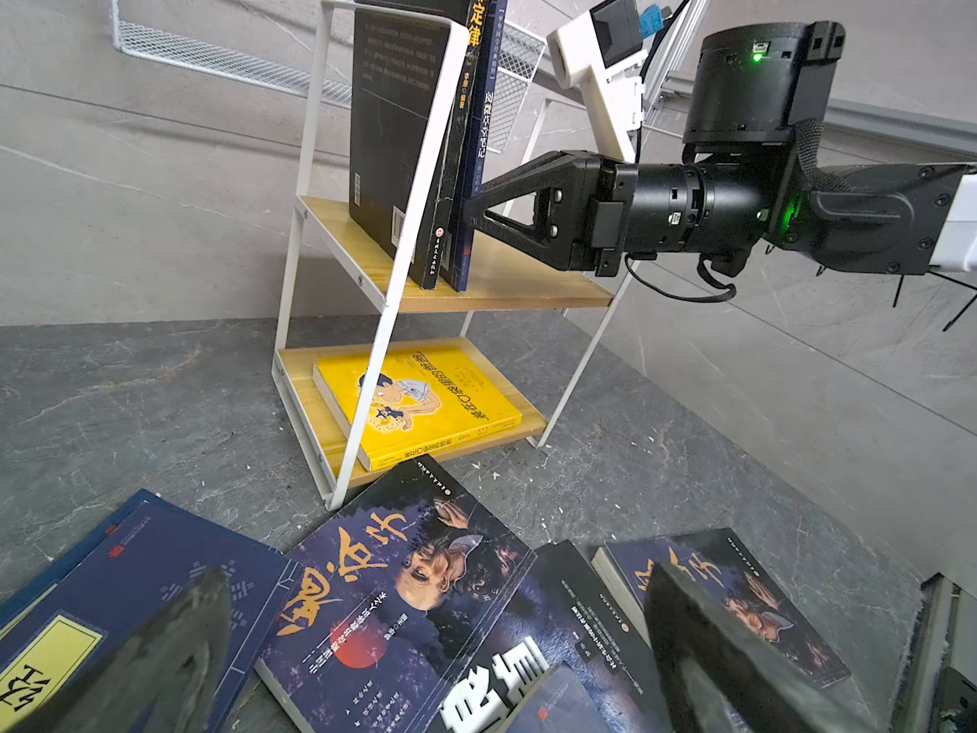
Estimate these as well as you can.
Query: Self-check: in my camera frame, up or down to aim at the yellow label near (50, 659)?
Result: down
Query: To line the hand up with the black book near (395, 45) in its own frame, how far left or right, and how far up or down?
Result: left 0.029 m; up 0.139 m
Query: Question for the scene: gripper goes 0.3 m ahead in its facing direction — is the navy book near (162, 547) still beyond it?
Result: no
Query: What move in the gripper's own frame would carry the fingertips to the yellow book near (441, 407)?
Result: right 0.004 m; down 0.171 m; forward 0.337 m
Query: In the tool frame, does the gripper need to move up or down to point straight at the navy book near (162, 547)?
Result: down
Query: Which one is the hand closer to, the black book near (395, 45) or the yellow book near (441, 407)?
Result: the black book
